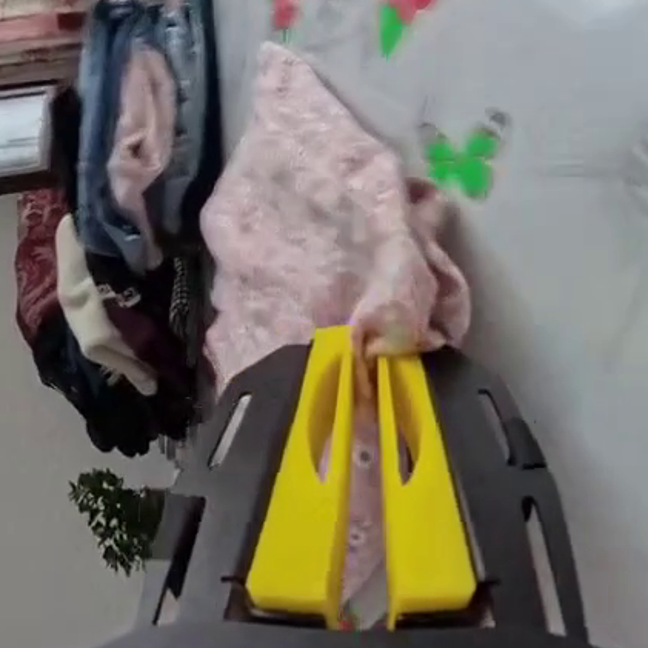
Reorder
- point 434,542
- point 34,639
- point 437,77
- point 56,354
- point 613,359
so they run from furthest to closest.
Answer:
point 34,639 → point 56,354 → point 437,77 → point 613,359 → point 434,542

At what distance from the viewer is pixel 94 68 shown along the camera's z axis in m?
0.453

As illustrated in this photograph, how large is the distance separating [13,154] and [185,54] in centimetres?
153.8

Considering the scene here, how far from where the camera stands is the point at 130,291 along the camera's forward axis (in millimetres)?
554

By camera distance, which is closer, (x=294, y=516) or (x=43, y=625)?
(x=294, y=516)

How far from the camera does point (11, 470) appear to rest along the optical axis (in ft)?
4.594

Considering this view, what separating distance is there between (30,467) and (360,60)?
1852mm

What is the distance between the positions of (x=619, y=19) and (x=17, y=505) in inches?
78.38

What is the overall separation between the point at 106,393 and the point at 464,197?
36.17 inches

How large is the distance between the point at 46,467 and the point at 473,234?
1.854 m

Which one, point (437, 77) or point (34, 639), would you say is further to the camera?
point (34, 639)

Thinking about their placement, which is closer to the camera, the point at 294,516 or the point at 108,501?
the point at 294,516

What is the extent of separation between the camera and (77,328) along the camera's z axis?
2.381 ft

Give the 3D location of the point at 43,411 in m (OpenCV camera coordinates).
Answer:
(-1.136, 0.345, 1.523)

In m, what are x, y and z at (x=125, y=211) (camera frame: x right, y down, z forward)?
(-0.227, -0.129, 0.459)

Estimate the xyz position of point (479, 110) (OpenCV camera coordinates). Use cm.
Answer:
(5.8, -8.1, 14.7)

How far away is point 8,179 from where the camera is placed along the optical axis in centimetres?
135.9

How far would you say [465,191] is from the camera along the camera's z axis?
6.31 inches

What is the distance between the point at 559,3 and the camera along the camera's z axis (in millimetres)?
105

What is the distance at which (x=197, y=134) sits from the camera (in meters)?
0.491

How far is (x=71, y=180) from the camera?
0.484 metres

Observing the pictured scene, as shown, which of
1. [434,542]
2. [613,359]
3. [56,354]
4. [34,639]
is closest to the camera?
[434,542]

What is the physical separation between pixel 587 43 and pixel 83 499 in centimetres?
155.0
